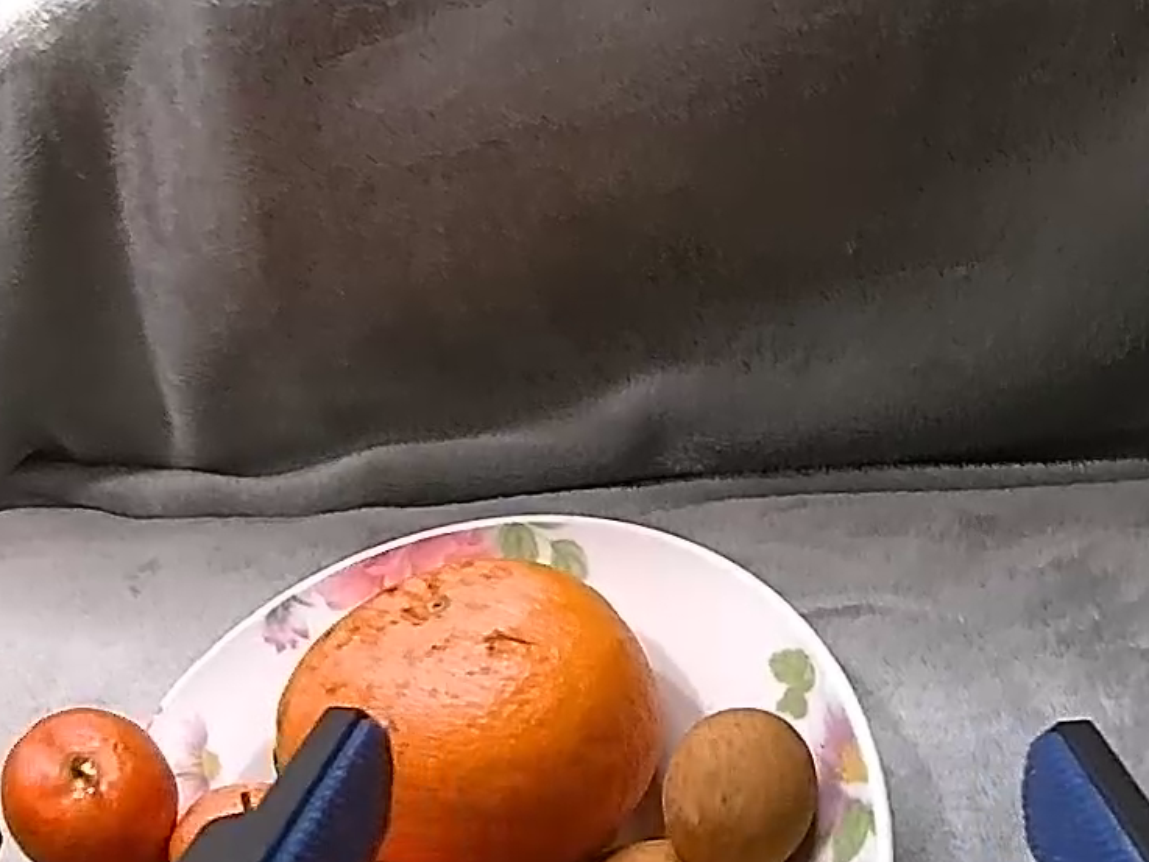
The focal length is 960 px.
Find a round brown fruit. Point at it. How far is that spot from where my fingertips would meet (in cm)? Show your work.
Where the fingertips would meet: at (709, 737), depth ≈ 12.9 cm
Round brown fruit: at (741, 780), depth ≈ 15.4 cm
Ahead = object depth − fingertip depth = 15.4 − 12.9 = 2.5 cm
Right of the fingertips ≈ 0.5 cm
Down from the fingertips ≈ 1.4 cm
Total distance = √(ahead² + right² + down²) = √(2.5² + 0.5² + 1.4²) = 2.9 cm
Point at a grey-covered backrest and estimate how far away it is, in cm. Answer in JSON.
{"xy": [967, 69], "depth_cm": 18.6}
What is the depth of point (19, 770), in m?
0.159
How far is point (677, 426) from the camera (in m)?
0.272
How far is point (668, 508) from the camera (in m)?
0.272
